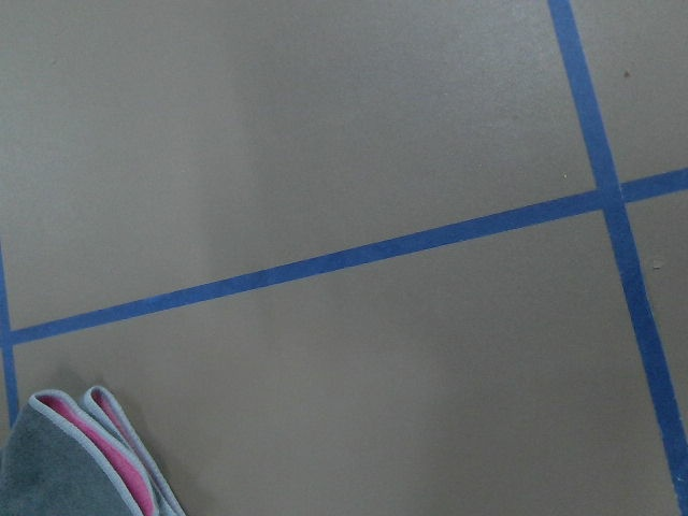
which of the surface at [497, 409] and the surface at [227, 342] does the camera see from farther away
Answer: I think the surface at [227, 342].
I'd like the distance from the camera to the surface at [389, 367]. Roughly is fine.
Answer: I'd estimate 272 mm.
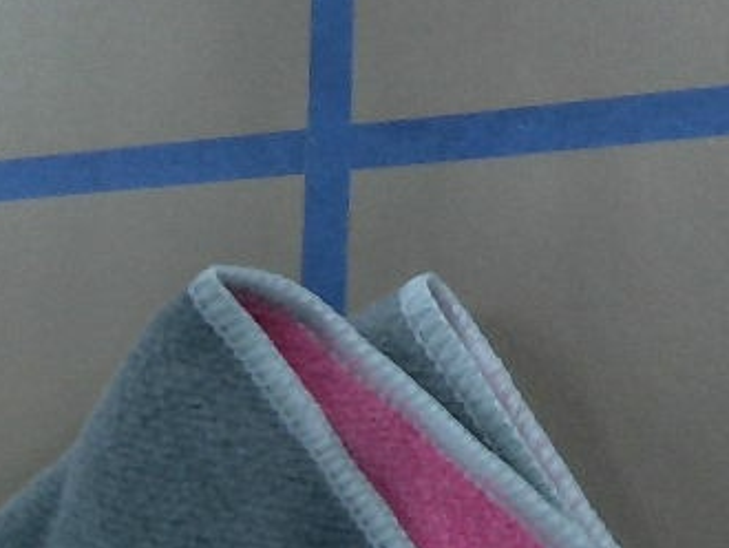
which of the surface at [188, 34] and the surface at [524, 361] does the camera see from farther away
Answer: I think the surface at [188, 34].
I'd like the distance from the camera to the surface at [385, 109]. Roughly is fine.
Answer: I'd estimate 213 mm.
